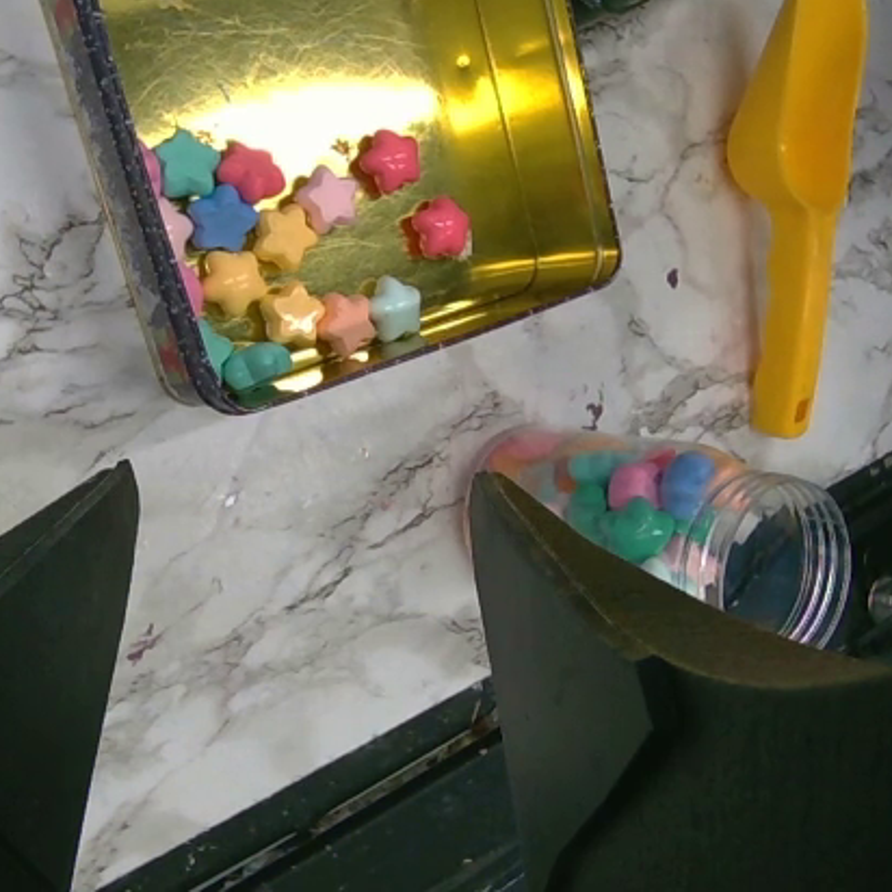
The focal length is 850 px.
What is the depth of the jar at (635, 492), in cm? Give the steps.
Real size ≈ 13.2 cm
Edges: (502, 437), (850, 582)
Size in pixels = sqrt((850 - 502)^2 + (582 - 437)^2) = 377 px
Depth = focal length * real size / size in pixels = 850 * 13.2 / 377 = 29.8 cm
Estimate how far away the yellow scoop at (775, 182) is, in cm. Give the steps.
Real size ≈ 5.1 cm
Edges: (734, 177), (845, 193)
Size in pixels = sqrt((845 - 734)^2 + (193 - 177)^2) = 112 px
Depth = focal length * real size / size in pixels = 850 * 5.1 / 112 = 38.7 cm
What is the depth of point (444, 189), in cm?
34.1
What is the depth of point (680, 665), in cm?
6.5
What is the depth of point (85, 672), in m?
0.117
